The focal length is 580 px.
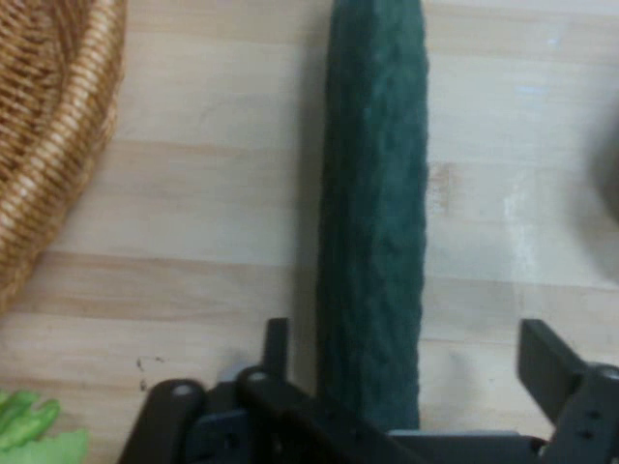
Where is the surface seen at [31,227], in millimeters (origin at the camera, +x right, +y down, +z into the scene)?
(-72, -1, 152)

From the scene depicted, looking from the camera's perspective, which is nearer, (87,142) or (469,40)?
(87,142)

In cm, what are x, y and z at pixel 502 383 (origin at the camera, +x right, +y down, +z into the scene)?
(7.1, 5.6, 21.7)

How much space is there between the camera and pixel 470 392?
0.216 meters

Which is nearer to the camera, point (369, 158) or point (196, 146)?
point (369, 158)

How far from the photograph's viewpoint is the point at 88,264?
220 millimetres

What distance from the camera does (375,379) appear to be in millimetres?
172

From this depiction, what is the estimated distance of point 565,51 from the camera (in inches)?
9.81

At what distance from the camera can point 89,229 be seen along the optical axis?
0.733 feet

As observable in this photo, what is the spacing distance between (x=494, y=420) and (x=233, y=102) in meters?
0.158

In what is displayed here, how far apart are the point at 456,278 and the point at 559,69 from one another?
0.332 feet

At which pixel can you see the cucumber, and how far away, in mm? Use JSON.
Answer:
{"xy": [373, 242], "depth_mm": 179}

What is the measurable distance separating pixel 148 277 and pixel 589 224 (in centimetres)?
17.2

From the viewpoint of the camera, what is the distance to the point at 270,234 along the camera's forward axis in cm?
22.6

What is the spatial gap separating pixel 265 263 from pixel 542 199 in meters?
0.112

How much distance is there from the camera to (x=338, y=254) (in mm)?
185

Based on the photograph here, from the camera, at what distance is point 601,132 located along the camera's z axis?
0.240 metres

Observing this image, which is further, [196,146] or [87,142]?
[196,146]

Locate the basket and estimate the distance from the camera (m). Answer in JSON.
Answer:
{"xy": [49, 125], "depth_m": 0.151}
